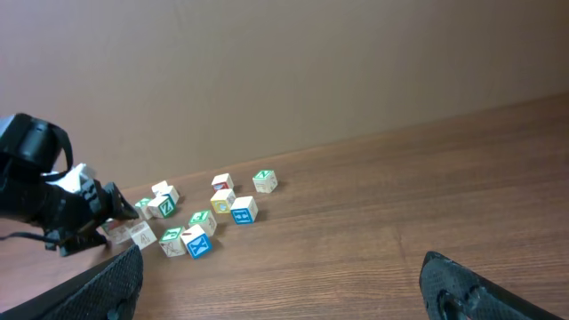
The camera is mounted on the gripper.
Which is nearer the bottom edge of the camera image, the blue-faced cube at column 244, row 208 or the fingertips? the fingertips
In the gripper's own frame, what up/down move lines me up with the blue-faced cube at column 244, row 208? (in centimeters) down: 17.8
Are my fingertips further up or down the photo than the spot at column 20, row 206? down
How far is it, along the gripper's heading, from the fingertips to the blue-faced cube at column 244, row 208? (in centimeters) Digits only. 29.5
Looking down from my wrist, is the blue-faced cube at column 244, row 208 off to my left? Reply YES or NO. YES
